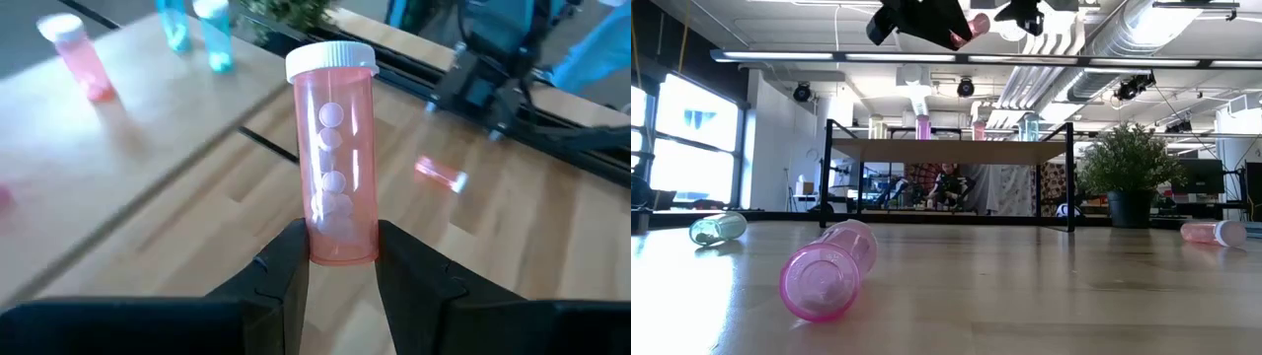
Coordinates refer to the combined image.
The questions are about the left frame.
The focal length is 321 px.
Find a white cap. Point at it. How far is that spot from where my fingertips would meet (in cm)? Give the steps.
Where the fingertips would meet: at (347, 235), depth ~ 11.0 cm
White cap: at (331, 59), depth ~ 9.0 cm
Forward = object depth - fingertip depth = 9.0 - 11.0 = -2.0 cm
Right of the fingertips ~ -0.6 cm
Down from the fingertips ~ -5.3 cm
Total distance = sqrt(forward**2 + right**2 + down**2) = sqrt((-2.0)**2 + (-0.6)**2 + (-5.3)**2) = 5.7 cm
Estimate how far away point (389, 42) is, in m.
0.623
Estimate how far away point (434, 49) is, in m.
0.617
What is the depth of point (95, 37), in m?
2.018
